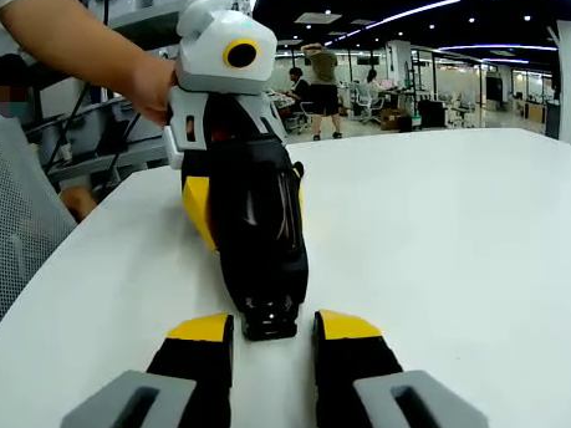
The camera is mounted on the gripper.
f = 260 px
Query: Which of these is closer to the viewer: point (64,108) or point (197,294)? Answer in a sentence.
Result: Of point (64,108) and point (197,294), the lower depth value goes to point (197,294).
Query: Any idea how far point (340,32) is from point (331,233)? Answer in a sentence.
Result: distance from point (340,32) to point (331,233) is roughly 242 inches
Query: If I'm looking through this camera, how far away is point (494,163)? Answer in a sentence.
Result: Relative to the camera, point (494,163) sits at a depth of 12 inches.
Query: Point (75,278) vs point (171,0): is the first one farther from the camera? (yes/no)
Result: no
